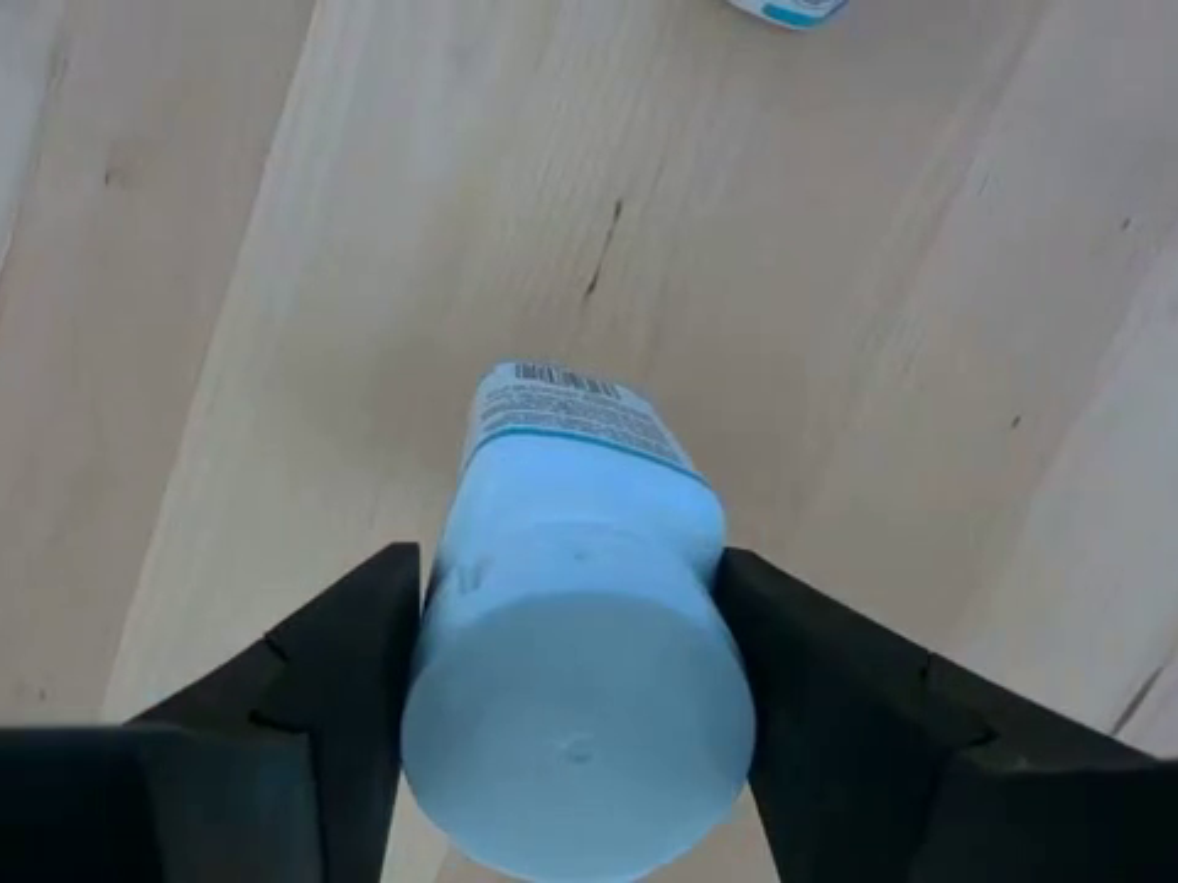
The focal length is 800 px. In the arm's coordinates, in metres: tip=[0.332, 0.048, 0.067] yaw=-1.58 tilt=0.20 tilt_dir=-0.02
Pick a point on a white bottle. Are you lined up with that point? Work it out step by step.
White bottle: pixel (575, 631)
Spot straight below the gripper: (576, 587)
Gap right in the picture ≈ -0.002 m
Gap up in the picture ≈ 0.004 m
Picture right, in the arm's axes = (cos(yaw), sin(yaw)) = (cos(-1.58), sin(-1.58)) = (-0.009, -1.000)
Picture up, in the arm's axes = (-sin(yaw), cos(yaw)) = (1.000, -0.009)
Move = gap right · picture right + gap up · picture up = -0.002 · (-0.009, -1.000) + 0.004 · (1.000, -0.009) = (0.004, 0.002) m
New position = tip + move = (0.332, 0.048) + (0.004, 0.002) = (0.336, 0.050) m
Length of the move = √(0.004² + 0.002²) = 0.004 m
Lined up (within 0.02 m)? 0.004 < 0.02, so yes
